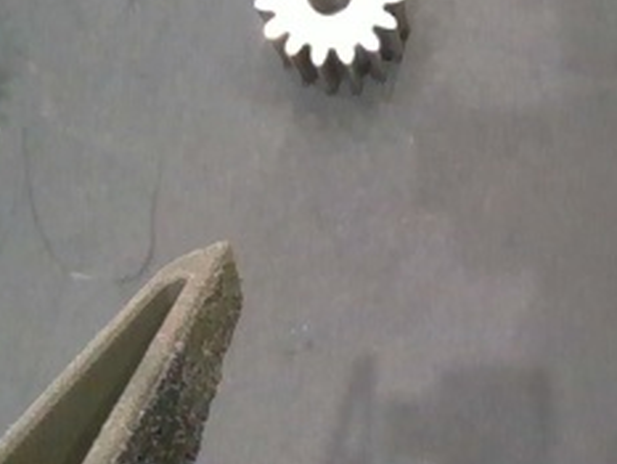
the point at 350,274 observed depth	0.317 m
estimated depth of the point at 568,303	0.301 m
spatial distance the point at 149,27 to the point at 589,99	0.164 m
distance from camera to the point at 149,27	0.343 m
